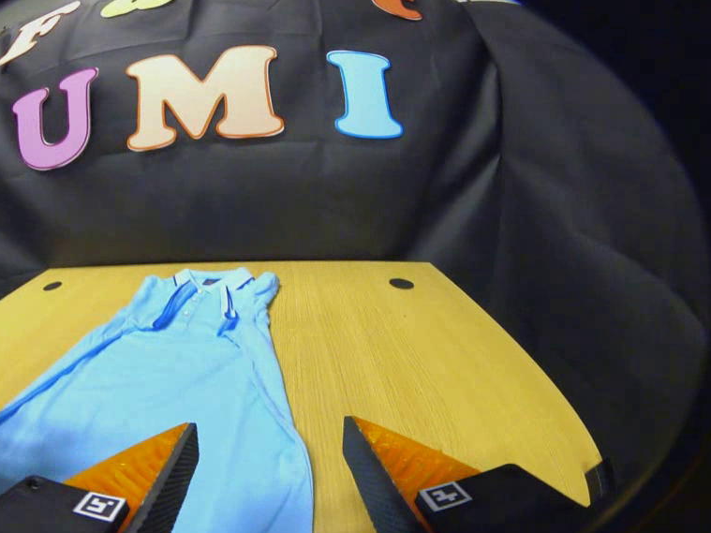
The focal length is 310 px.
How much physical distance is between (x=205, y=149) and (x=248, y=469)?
2.164 feet

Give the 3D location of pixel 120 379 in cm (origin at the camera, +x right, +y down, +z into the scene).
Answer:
(-27.4, 15.3, 25.1)

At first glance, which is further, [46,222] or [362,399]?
[46,222]

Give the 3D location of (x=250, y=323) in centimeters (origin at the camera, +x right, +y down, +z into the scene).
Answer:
(-15.2, 9.5, 41.0)

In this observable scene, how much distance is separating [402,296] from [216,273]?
1.281 ft

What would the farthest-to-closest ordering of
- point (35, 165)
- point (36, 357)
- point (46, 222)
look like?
point (46, 222), point (35, 165), point (36, 357)

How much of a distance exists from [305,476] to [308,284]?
1.419 ft

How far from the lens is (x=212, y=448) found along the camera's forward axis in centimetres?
20.6

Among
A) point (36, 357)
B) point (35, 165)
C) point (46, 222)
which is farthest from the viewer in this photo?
point (46, 222)

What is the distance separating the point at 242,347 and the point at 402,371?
8.41 inches

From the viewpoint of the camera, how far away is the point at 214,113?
52.5 centimetres

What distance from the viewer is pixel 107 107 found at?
1.330 ft

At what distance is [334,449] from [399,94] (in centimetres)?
80.6

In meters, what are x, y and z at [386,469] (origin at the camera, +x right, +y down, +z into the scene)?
(0.019, 0.084, 0.089)

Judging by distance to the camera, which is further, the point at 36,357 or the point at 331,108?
the point at 331,108

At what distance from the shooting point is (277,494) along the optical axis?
6.85 inches

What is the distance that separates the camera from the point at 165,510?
0.168 ft

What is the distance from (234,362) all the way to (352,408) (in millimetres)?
162

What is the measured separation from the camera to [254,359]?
1.117ft

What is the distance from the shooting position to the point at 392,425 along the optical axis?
27.0 centimetres

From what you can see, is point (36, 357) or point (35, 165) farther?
point (35, 165)

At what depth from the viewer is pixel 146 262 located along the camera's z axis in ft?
2.03

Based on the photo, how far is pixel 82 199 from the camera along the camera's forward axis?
482 mm
